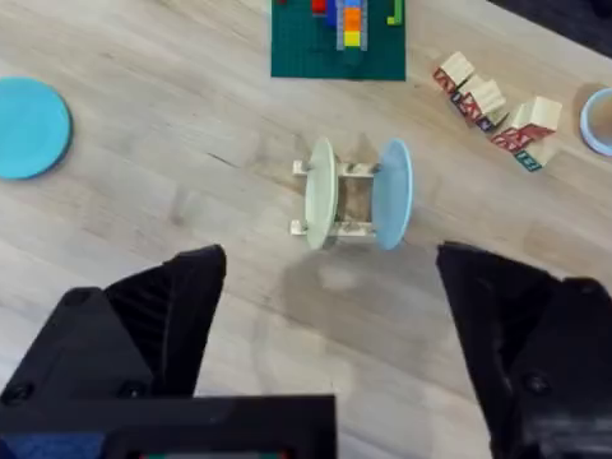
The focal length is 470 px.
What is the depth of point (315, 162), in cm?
49.5
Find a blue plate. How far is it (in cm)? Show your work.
Location: (14, 128)
Edge pixels: (16, 78), (16, 177)
Apparent size = 177 - 78 = 99 px
Physical size ≈ 11.3 cm
Depth = focal length × physical size / apparent size = 470 × 11.3 / 99 = 53.6 cm
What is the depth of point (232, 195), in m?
0.532
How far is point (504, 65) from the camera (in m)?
0.568
